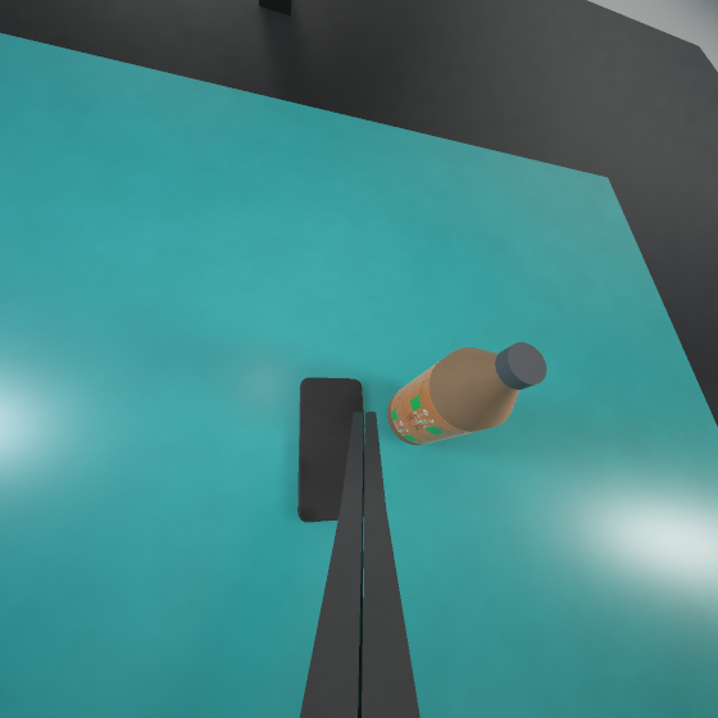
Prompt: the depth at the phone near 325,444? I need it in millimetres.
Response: 333 mm

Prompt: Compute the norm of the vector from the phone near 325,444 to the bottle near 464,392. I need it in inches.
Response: 6.4 in

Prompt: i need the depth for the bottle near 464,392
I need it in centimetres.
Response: 23.8 cm

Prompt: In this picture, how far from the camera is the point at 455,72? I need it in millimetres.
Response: 2134 mm

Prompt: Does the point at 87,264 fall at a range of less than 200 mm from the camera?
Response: No

